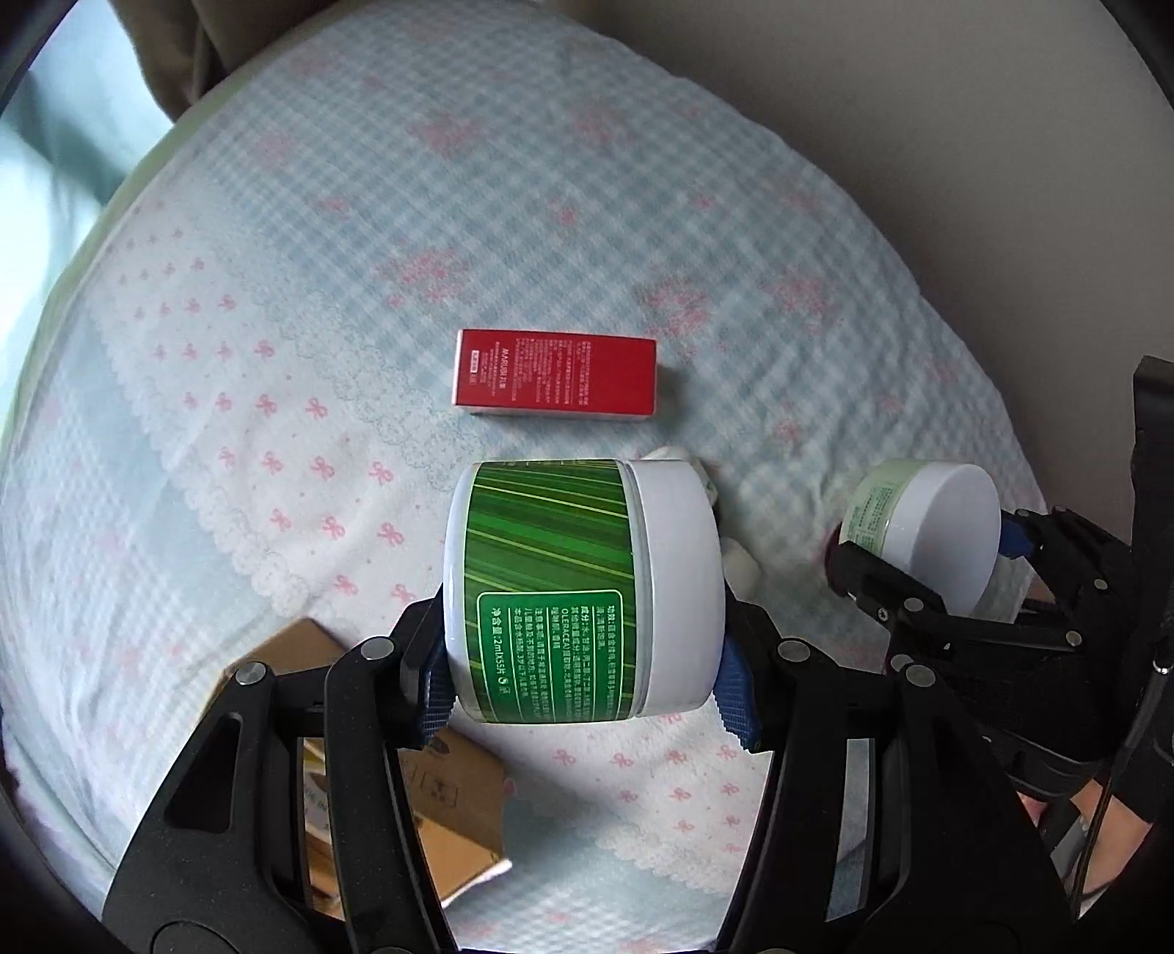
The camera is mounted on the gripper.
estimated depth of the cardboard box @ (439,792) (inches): 7.0
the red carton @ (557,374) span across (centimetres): 4.2
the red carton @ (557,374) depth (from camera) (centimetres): 22.7
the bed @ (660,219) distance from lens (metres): 0.274
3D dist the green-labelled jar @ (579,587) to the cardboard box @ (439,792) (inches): 7.8
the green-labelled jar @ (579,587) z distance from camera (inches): 3.3
